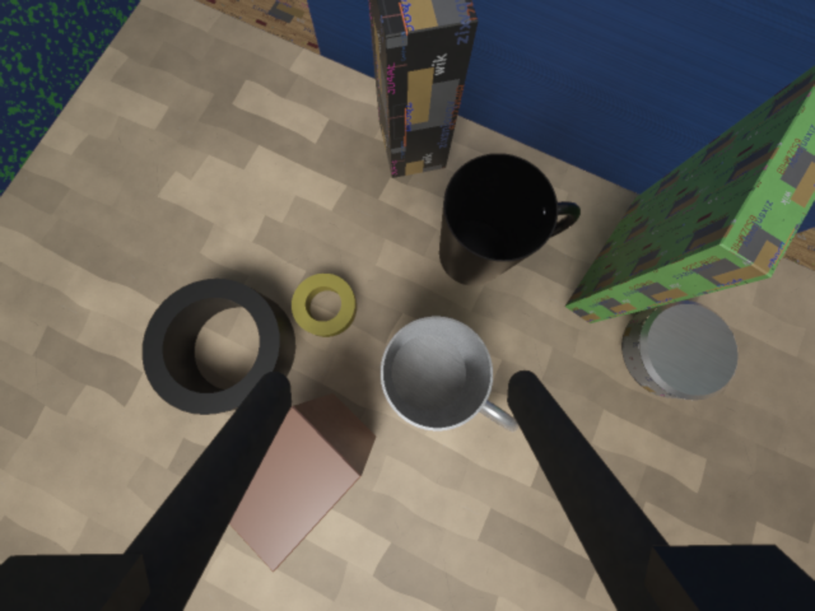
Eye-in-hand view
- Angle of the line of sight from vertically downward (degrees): 10 deg
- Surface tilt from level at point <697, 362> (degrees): 0 deg
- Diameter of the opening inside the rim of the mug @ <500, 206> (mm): 78mm
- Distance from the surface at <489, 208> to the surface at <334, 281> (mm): 154mm
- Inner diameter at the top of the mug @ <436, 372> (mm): 75mm
